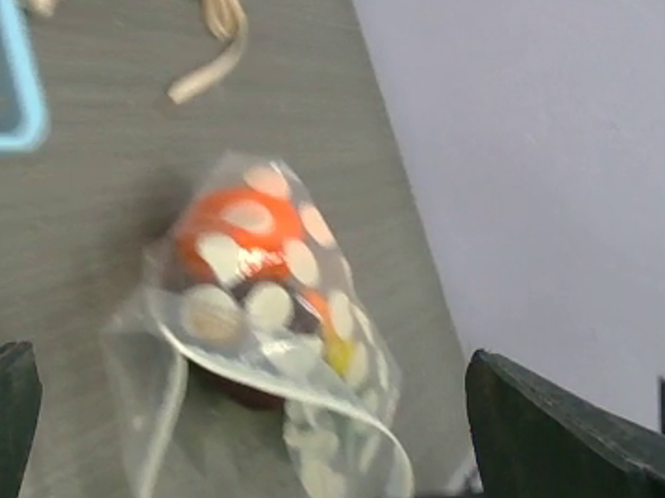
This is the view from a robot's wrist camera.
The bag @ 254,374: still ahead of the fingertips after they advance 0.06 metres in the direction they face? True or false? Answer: True.
